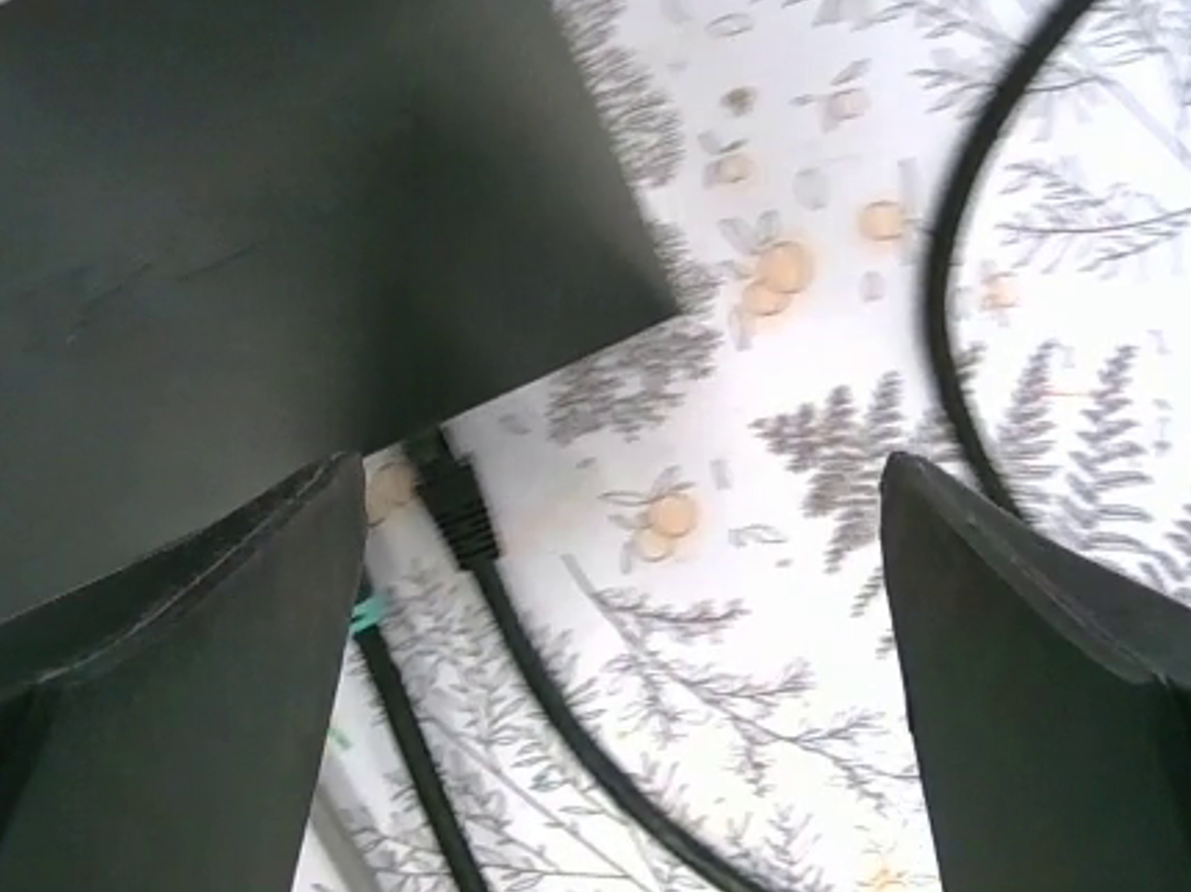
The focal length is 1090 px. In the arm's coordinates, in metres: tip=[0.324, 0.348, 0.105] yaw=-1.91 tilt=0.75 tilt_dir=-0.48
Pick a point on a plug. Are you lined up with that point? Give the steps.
Plug: pixel (452, 500)
Where the gripper would land if lowered straight down: (574, 379)
Offset right in the image ≈ -0.026 m
Offset up in the image ≈ -0.023 m
Image right, in the arm's axes = (cos(yaw), sin(yaw)) = (cos(-1.91), sin(-1.91)) = (-0.333, -0.943)
Image up, in the arm's axes = (-sin(yaw), cos(yaw)) = (0.943, -0.333)
Move = offset right × image right + offset up × image up = -0.026 × (-0.333, -0.943) + (-0.023) × (0.943, -0.333) = (-0.013, 0.032) m
New position = tip + move = (0.324, 0.348) + (-0.013, 0.032) = (0.311, 0.380) m
Distance to move = √((-0.013)² + 0.032²) = 0.035 m
Lined up (within 0.02 m)? 0.035 ≥ 0.02, so no
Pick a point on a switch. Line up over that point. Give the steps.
Switch: pixel (192, 220)
Where the gripper would land if lowered straight down: (574, 379)
Offset right in the image ≈ -0.070 m
Offset up in the image ≈ 0.035 m
Image right, in the arm's axes = (cos(yaw), sin(yaw)) = (cos(-1.91), sin(-1.91)) = (-0.333, -0.943)
Image up, in the arm's axes = (-sin(yaw), cos(yaw)) = (0.943, -0.333)
Move = offset right × image right + offset up × image up = -0.070 × (-0.333, -0.943) + 0.035 × (0.943, -0.333) = (0.056, 0.054) m
New position = tip + move = (0.324, 0.348) + (0.056, 0.054) = (0.380, 0.402) m
Distance to move = √(0.056² + 0.054²) = 0.078 m
Lined up before the move (within 0.02 m)? 0.078 ≥ 0.02, so no
